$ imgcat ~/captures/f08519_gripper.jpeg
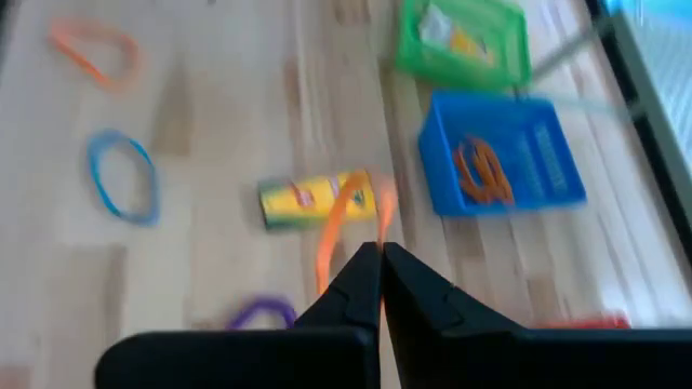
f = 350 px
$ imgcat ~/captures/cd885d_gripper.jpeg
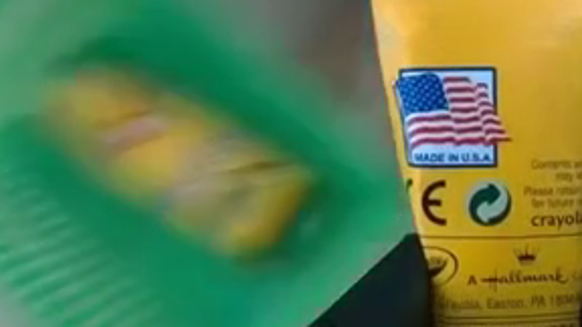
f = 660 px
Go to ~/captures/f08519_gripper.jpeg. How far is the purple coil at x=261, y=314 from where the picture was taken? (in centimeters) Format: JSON {"value_cm": 26.1}
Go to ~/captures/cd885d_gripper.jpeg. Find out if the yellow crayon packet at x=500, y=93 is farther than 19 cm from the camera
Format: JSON {"value": false}
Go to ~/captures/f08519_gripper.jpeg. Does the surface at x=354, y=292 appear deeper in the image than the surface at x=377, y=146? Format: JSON {"value": false}
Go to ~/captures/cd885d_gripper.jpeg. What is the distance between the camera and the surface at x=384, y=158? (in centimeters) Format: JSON {"value_cm": 26.7}
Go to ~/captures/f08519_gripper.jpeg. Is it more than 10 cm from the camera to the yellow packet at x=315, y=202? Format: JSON {"value": true}
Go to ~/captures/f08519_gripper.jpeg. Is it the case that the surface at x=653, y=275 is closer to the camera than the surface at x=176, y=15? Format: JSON {"value": false}
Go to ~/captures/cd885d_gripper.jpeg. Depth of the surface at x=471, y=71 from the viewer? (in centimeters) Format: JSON {"value_cm": 7.9}
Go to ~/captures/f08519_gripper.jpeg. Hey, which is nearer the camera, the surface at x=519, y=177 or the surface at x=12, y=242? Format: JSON {"value": "surface at x=12, y=242"}
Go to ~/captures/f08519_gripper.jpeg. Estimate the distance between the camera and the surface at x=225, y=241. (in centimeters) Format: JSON {"value_cm": 27.0}
